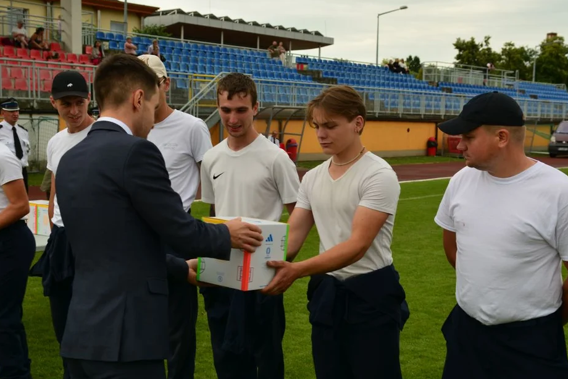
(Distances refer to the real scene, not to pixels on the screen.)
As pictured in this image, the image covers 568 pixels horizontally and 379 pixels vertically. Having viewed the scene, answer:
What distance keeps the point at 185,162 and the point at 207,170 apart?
280 mm

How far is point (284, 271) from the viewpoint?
3111 mm

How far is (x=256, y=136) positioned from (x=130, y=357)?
1829 millimetres

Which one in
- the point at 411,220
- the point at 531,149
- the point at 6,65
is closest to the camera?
the point at 411,220

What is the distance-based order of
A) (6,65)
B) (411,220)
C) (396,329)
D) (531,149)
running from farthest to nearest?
1. (531,149)
2. (6,65)
3. (411,220)
4. (396,329)

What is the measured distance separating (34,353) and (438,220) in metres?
3.96

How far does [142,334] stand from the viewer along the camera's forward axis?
8.17 feet

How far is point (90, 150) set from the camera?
2.47 m

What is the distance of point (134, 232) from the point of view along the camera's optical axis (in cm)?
245

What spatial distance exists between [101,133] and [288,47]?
150 feet

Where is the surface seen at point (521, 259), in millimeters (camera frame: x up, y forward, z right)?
(-297, 2691, 1008)

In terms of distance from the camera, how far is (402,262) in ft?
29.1

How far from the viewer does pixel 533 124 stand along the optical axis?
129 ft

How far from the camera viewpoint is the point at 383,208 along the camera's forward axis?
3074mm

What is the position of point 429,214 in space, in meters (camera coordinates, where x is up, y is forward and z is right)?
(-0.52, 13.32, 3.06)

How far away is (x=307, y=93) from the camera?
26008mm

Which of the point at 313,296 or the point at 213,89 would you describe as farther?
the point at 213,89

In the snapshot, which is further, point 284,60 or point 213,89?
point 284,60

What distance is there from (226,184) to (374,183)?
112 centimetres

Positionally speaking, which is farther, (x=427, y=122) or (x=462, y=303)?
(x=427, y=122)

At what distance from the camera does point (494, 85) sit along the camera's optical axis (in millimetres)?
47095

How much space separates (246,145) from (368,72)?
35.6 meters

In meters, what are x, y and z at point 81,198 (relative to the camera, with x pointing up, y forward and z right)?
(-0.04, 2.44, -0.79)
